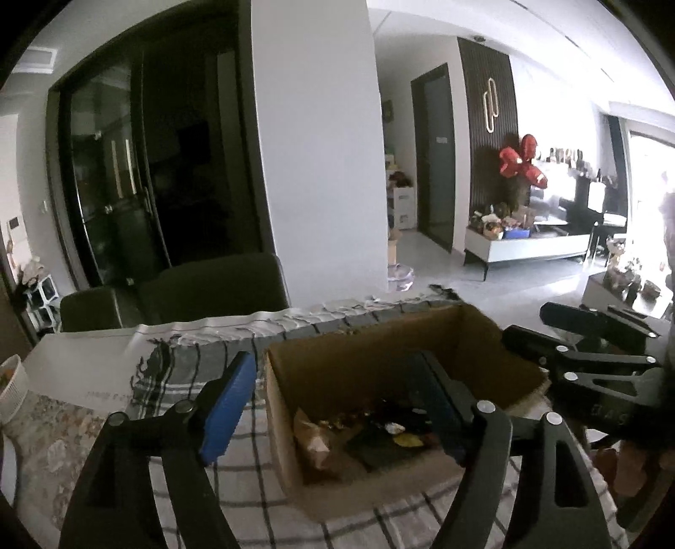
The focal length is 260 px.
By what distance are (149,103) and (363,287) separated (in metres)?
1.68

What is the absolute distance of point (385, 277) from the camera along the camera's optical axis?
1457 millimetres

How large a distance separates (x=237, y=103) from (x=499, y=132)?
2214 millimetres

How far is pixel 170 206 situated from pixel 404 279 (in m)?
1.53

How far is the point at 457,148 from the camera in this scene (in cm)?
203.1

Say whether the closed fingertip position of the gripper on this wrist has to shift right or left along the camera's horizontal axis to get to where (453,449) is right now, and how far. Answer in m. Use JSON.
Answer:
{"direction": "right", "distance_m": 0.040}

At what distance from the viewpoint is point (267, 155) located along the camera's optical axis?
3.480 ft

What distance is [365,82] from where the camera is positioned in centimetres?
95.2

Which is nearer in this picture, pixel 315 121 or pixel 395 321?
pixel 395 321

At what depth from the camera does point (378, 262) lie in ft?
4.61

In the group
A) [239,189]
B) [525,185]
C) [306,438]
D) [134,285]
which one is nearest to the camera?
[306,438]

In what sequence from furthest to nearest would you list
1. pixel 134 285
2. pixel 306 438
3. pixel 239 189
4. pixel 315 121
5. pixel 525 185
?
1. pixel 525 185
2. pixel 134 285
3. pixel 239 189
4. pixel 315 121
5. pixel 306 438

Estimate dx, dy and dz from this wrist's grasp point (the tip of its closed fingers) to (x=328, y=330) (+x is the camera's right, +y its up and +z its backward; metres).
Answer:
(-0.012, -0.048, -0.368)

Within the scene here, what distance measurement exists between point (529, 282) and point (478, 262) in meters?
0.56

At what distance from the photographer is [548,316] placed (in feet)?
0.49

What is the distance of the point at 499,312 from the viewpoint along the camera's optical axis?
1613 millimetres

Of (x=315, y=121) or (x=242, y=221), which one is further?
(x=242, y=221)

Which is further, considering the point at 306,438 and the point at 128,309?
the point at 128,309

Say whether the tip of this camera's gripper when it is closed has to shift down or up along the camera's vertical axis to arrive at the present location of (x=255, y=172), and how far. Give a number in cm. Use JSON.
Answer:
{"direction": "up", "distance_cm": 56.8}

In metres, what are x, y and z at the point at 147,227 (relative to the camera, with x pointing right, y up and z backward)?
(-1.095, 0.347, -1.201)

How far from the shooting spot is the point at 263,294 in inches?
24.00

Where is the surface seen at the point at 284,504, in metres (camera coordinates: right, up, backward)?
(-0.056, -0.241, -0.210)

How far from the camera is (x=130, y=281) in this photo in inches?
52.49

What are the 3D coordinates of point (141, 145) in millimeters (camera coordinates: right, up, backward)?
(-1060, 778, -974)

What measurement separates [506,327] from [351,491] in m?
1.76

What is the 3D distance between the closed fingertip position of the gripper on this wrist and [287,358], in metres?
0.13

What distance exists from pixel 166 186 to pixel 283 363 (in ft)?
4.68
